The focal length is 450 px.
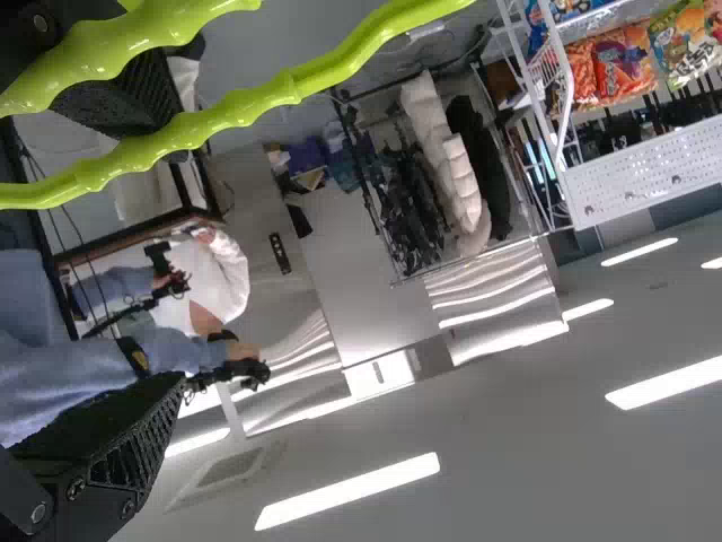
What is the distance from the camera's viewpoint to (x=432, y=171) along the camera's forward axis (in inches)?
134.97

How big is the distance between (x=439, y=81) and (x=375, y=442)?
3054 mm

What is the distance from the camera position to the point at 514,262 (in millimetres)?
3669

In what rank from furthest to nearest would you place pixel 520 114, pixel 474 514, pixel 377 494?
1. pixel 520 114
2. pixel 377 494
3. pixel 474 514

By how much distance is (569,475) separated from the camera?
2269 millimetres

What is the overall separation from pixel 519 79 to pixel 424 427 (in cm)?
270.7

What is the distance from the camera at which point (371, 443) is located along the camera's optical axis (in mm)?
3576

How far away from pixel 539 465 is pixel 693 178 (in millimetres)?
1770

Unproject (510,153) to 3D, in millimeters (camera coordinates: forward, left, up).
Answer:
(3835, -1305, 987)

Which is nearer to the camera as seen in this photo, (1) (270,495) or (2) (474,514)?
(2) (474,514)

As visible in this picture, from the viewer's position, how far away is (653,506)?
1.87m

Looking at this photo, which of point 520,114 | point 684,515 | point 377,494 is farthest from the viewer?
point 520,114

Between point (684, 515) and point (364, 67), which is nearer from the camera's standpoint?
point (684, 515)

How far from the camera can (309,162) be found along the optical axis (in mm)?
4165

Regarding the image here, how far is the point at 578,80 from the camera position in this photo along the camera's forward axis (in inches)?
51.55

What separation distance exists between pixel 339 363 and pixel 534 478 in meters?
1.94

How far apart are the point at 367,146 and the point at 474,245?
4.470 feet

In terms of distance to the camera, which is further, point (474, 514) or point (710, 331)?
point (710, 331)

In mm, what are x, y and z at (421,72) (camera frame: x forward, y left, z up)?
(3447, -478, 1514)

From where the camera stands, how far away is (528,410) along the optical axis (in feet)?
10.37

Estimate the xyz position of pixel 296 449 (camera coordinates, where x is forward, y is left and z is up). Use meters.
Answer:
(3.994, 0.578, -1.658)

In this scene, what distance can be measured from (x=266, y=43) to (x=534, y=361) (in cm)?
340.4

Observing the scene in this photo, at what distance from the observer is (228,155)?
380.0 cm
